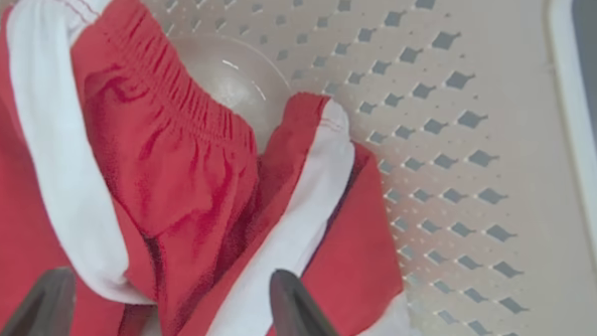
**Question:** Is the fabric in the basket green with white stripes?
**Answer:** No, the fabric is red with white stripes.

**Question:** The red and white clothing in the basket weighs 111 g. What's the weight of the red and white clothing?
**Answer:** 111 g

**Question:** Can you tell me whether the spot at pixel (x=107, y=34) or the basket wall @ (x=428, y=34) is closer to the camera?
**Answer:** The spot at pixel (x=107, y=34) is nearer.

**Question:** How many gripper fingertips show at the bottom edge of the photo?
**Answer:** Two gripper fingertips show at the bottom edge.

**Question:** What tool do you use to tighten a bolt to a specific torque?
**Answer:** A torque wrench

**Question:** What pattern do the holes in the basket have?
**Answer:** They're diamond-shaped holes laid out in regular rows.

